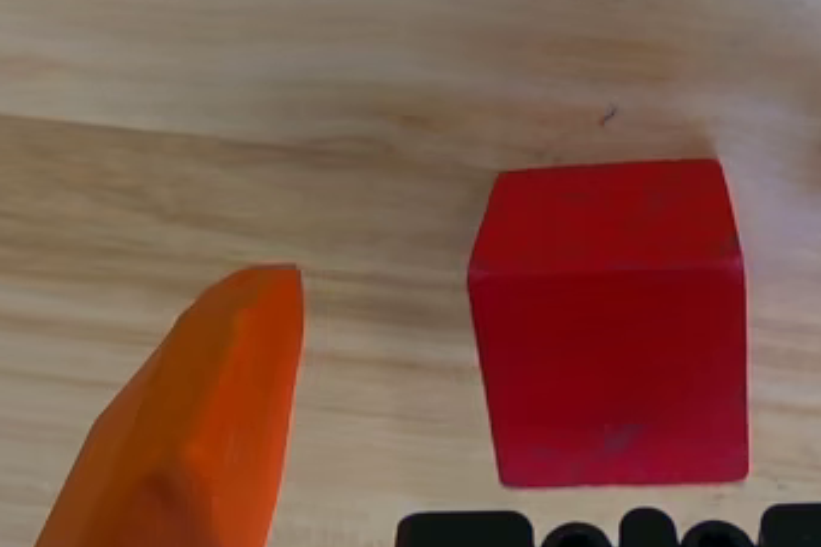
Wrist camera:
The longest measurement of the red cube is around 2 inches.
Seen from the camera, the red cube lies at a depth of 5 inches.
